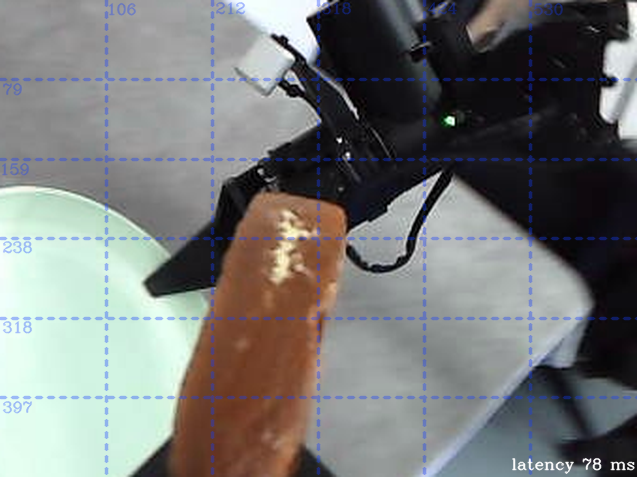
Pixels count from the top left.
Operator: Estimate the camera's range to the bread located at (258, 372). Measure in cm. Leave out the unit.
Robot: 10.1
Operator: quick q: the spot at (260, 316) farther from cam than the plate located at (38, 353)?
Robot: No
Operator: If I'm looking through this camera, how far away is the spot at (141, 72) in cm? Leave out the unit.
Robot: 93.4
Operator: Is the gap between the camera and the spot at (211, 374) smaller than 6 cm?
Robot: No
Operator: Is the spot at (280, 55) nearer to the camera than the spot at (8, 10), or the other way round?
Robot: spot at (280, 55)
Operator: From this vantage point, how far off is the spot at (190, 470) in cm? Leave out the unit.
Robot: 9.9
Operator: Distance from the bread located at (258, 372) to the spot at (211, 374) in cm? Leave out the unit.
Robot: 0.6
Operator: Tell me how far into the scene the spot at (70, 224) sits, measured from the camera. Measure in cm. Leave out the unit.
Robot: 48.9
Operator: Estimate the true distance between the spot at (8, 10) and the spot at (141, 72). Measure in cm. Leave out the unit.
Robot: 15.7
